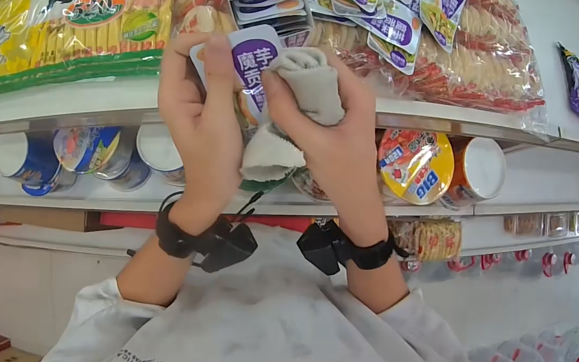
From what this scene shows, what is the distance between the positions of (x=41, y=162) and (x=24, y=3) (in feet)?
1.049

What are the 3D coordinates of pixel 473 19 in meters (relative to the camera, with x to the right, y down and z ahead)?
(0.294, -0.243, 0.406)

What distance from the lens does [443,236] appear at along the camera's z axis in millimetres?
1024

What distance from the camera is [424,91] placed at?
409mm

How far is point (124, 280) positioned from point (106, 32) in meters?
0.337

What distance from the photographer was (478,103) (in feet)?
1.342

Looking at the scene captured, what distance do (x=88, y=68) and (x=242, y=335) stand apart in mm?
391

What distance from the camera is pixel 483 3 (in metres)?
0.412

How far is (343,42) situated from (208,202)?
0.851 feet

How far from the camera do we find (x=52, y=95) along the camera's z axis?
36.3 cm

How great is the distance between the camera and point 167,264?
0.331 metres

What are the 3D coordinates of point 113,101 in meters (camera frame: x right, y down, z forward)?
(-0.229, -0.107, 0.382)

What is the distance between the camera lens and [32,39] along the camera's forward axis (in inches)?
13.77

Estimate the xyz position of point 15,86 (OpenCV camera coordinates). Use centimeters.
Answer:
(-40.0, -14.8, 35.1)

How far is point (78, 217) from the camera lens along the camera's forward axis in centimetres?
75.3

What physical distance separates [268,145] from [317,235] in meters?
0.131

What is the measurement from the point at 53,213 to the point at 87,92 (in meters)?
0.586

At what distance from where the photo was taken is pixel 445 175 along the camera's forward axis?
0.528m
